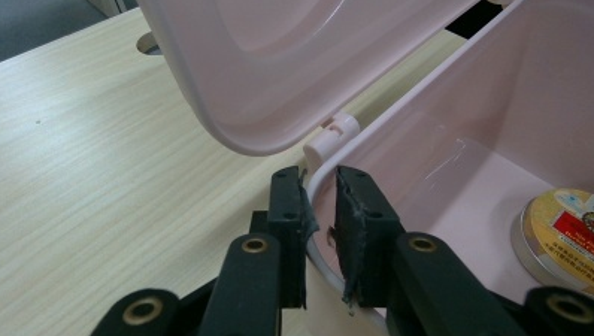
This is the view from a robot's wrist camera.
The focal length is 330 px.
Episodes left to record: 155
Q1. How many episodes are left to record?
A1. 155 episodes

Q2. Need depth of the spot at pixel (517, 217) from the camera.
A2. 21.8cm

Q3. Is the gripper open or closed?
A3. The gripper is slightly open, with its fingers on either side of the box's rim.

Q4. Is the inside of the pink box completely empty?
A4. No, there is a round item with a yellow label in it.

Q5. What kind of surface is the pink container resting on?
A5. A light wood-grain tabletop

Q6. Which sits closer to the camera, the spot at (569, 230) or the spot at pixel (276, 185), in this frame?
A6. the spot at pixel (276, 185)

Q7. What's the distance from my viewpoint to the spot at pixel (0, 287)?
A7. 19.7cm

